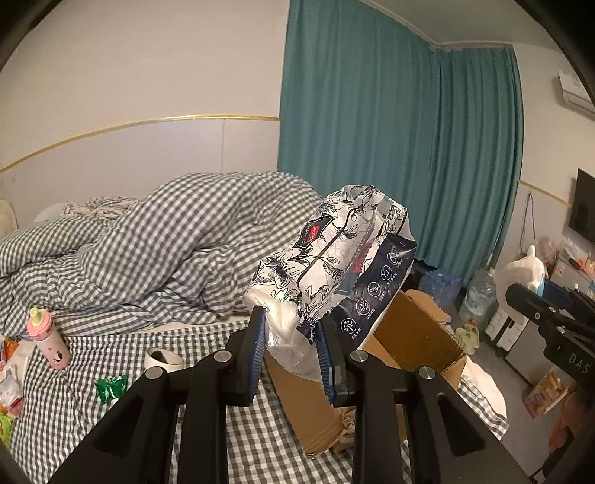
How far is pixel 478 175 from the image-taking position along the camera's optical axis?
1.41m

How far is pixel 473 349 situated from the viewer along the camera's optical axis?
108.3cm

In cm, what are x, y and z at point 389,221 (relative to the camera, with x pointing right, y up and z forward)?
(6.9, 2.3, 14.7)

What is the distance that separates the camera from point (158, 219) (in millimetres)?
426

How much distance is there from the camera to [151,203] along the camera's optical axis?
424mm

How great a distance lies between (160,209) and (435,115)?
2406 mm

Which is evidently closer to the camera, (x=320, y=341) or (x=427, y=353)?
(x=320, y=341)

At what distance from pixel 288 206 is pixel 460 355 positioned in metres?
0.53

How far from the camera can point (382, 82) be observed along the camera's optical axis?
131.3 cm

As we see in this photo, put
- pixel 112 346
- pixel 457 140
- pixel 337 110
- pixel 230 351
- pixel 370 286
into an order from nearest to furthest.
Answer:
pixel 230 351
pixel 370 286
pixel 112 346
pixel 337 110
pixel 457 140

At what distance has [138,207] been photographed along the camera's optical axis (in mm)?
416

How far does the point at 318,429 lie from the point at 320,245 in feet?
0.80

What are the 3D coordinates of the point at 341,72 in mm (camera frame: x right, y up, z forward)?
(372, 1273, 1196)

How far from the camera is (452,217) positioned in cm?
178.7

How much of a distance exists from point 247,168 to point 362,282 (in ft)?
4.20

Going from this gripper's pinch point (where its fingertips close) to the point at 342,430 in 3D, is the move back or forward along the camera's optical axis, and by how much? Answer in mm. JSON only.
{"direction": "forward", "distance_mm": 67}

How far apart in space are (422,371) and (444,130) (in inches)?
96.00

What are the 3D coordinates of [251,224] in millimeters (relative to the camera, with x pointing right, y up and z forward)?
(-94, 78, 577)

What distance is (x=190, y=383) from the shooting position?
0.06m

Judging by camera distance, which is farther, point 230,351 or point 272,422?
point 272,422

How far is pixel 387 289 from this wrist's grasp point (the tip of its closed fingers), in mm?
67

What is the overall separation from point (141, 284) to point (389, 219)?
0.52m

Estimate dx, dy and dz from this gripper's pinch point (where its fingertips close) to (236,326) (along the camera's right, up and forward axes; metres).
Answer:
(-0.126, -0.138, 0.398)

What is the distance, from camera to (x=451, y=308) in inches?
59.10

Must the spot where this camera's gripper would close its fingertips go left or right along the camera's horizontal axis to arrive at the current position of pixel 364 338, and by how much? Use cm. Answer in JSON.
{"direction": "right", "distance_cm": 4.7}

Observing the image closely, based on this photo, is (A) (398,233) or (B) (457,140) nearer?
(A) (398,233)

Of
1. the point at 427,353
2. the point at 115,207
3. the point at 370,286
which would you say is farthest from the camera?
the point at 115,207
